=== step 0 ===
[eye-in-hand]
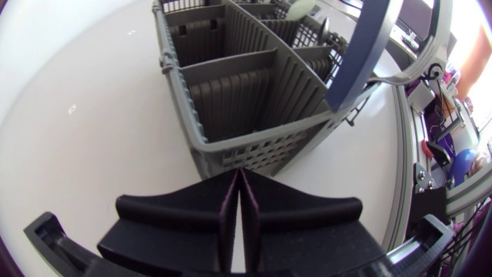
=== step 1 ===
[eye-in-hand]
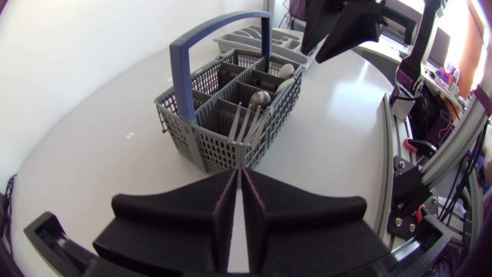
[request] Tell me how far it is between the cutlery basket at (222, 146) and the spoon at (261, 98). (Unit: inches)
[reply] 3.1 inches
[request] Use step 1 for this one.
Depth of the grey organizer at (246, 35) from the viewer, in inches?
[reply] 26.3 inches
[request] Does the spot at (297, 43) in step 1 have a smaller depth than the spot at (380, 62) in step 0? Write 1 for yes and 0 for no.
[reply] 0
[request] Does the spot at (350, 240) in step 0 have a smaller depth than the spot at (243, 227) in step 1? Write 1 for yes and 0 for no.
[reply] 1
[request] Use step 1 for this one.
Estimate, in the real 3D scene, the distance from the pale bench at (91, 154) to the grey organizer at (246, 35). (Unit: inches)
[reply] 27.3 inches
